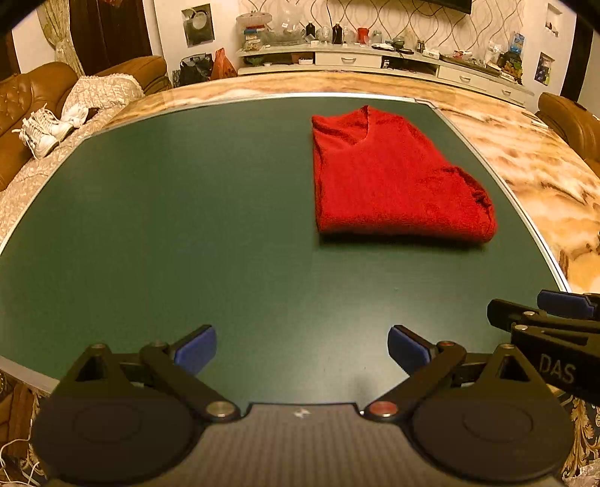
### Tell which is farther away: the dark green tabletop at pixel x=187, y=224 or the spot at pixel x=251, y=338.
Probably the dark green tabletop at pixel x=187, y=224.

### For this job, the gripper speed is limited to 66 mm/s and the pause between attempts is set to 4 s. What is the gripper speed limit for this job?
66 mm/s.

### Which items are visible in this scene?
A red garment, a table with a dark green top, black gripper parts, brown leather seating and a long white cabinet are visible.

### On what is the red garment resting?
On the dark green tabletop.

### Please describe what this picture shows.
A robotic gripper is positioned before a table in a living room, with a red garment lying on the table's surface.

